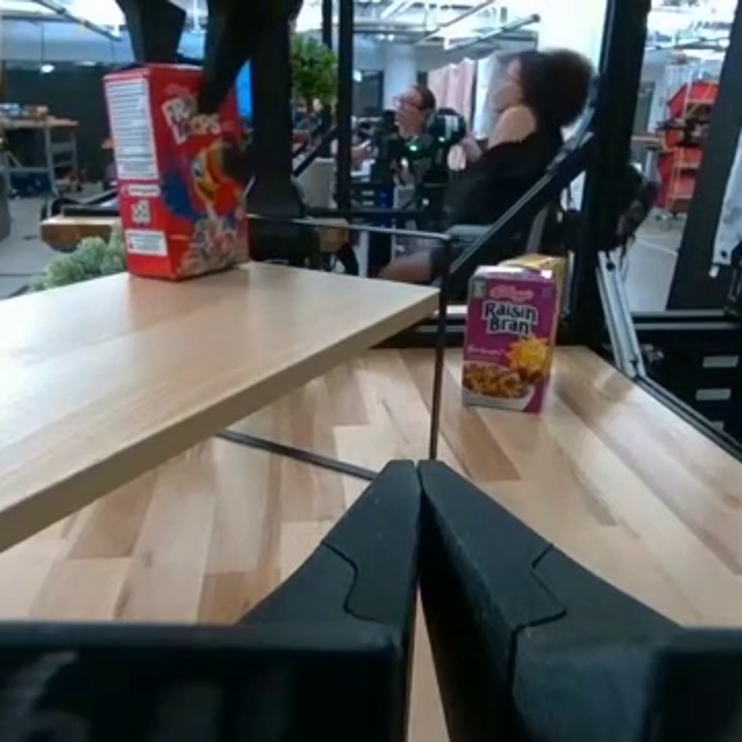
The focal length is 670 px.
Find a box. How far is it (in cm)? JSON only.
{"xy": [180, 192], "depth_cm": 39.5}
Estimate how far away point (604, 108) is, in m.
0.702
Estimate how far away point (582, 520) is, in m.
0.442
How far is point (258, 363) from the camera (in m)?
0.287
